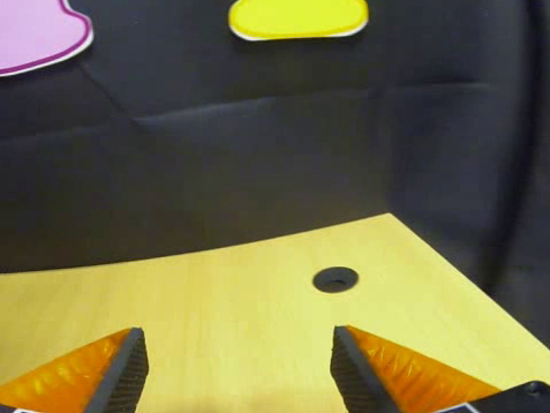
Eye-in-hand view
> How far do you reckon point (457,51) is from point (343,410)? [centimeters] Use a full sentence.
The distance from point (457,51) to point (343,410) is 47.0 cm.
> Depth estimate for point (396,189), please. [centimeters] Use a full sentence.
Looking through the camera, point (396,189) is about 51.6 cm away.
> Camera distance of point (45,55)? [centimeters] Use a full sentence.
The distance between the lens and point (45,55) is 31.9 cm.
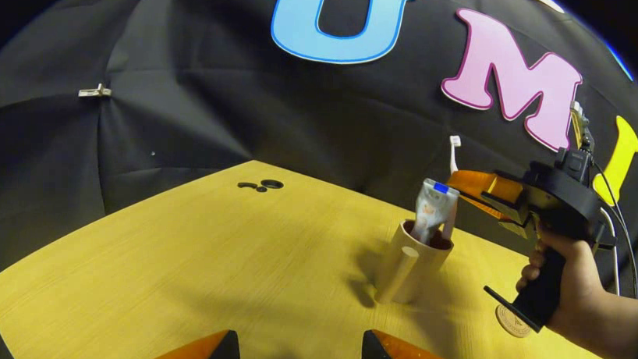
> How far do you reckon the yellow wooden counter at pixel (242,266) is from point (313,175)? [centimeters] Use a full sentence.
The distance from the yellow wooden counter at pixel (242,266) to point (313,175) is 39.9 cm.
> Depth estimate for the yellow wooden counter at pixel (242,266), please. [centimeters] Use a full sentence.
Looking through the camera, the yellow wooden counter at pixel (242,266) is about 27.8 cm away.
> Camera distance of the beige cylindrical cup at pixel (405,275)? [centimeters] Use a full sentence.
The distance between the lens and the beige cylindrical cup at pixel (405,275) is 22.8 cm.
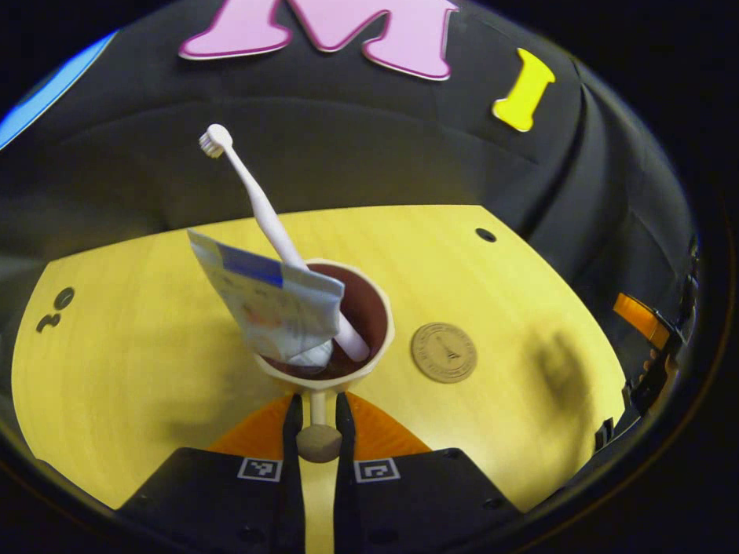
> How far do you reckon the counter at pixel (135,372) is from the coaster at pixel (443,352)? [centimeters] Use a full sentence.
The distance from the counter at pixel (135,372) to the coaster at pixel (443,352) is 35.3 cm.
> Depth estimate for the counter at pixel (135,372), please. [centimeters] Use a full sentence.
Looking through the camera, the counter at pixel (135,372) is about 16.1 cm away.
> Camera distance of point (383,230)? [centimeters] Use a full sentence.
The distance between the lens and point (383,230) is 43.3 cm.
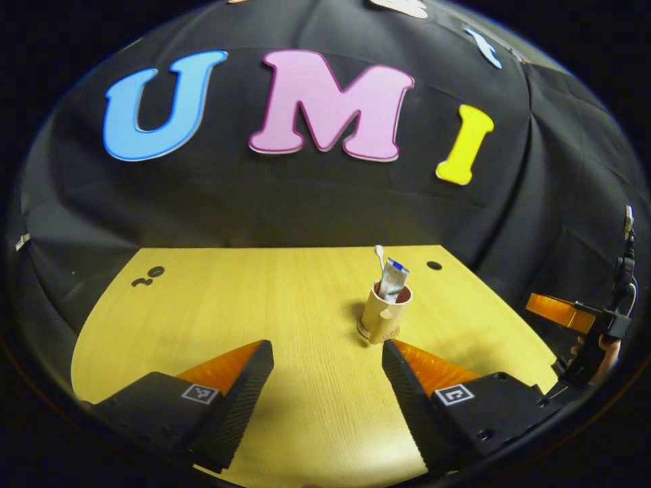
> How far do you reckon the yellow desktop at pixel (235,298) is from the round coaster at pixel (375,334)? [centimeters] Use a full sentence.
The distance from the yellow desktop at pixel (235,298) to the round coaster at pixel (375,334) is 29.5 cm.
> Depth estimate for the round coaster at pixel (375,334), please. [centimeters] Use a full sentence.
Looking through the camera, the round coaster at pixel (375,334) is about 32.9 cm away.
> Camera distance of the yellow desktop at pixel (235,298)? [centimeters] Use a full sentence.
The distance between the lens and the yellow desktop at pixel (235,298) is 42.3 cm.
